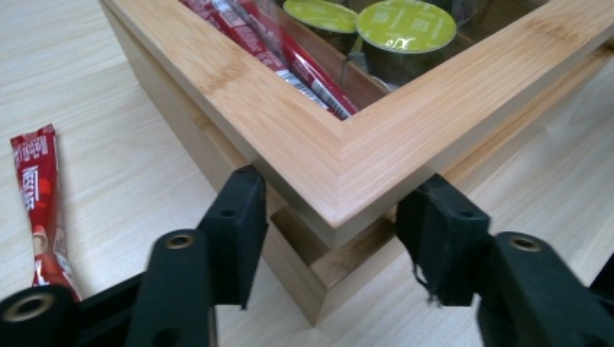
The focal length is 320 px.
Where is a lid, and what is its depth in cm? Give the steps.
Pixel: (403, 25)
Endpoints: (356, 26), (455, 26)
Span in the image = 455 − 356 = 99 px
True span ≈ 5.2 cm
Depth = focal length × true span / span in the image = 320 × 5.2 / 99 = 16.8 cm
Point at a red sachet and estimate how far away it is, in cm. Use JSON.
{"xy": [35, 153], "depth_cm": 19.9}
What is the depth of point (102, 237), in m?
0.180
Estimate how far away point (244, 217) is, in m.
0.072
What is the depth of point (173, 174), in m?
0.206
